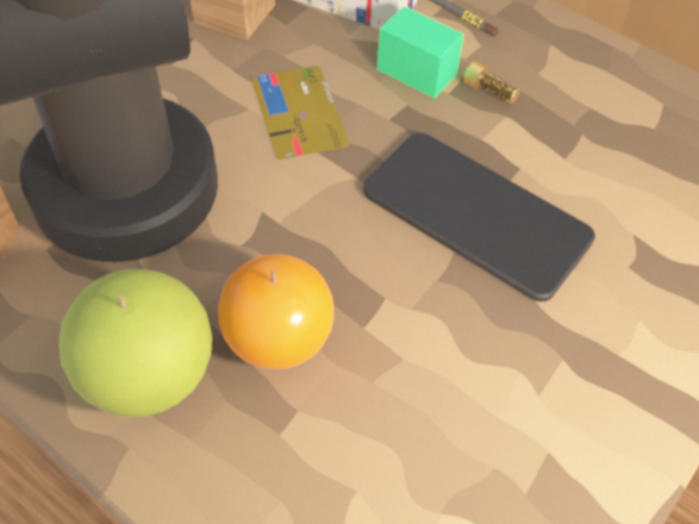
Input: I need to know if the bolt at (x=488, y=81) is closer than 30 centimetres to the camera. (Y/N)
Output: N.
Input: How much distance separates the camera from the card at (x=299, y=112)? A rough figure will do. Spell it out.
Output: Sixty-two centimetres.
Input: Distance between the cube at (x=231, y=1) and the bolt at (x=488, y=81) please
A rough figure will do. Spell it out.
Output: Twenty centimetres.
Input: Depth of the point at (x=73, y=318) from the viewer? A rough figure will do. Spell it out.
Output: Forty-four centimetres.
